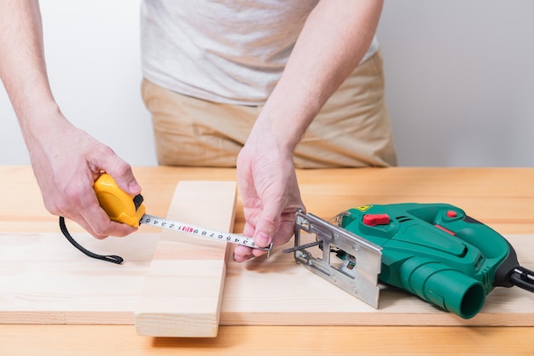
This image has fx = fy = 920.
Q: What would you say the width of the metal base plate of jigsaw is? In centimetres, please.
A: 6.2 centimetres
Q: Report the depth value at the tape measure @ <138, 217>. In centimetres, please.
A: 112.7 centimetres
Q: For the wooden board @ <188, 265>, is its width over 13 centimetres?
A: No
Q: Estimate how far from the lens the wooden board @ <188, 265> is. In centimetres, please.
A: 107.8 centimetres
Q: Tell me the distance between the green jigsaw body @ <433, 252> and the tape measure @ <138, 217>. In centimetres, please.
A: 36.0 centimetres
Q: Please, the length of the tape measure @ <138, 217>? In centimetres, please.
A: 25.6 centimetres
